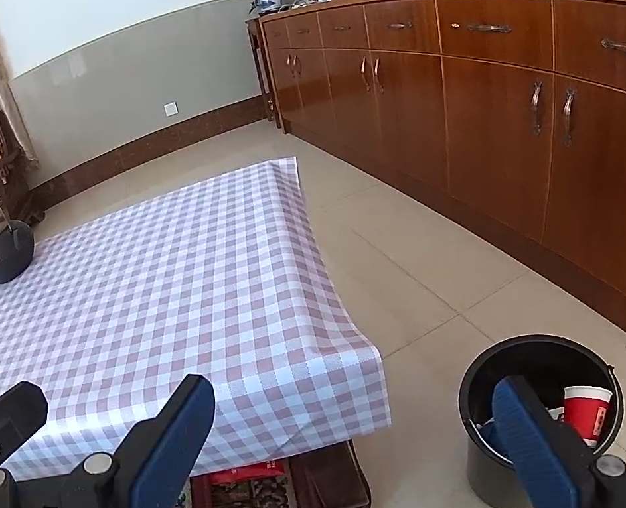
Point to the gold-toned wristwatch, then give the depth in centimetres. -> Not in frame.
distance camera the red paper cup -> 42.3 centimetres.
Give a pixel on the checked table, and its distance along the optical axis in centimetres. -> [136, 316], 45.3 centimetres
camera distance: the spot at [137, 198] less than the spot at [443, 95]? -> No.
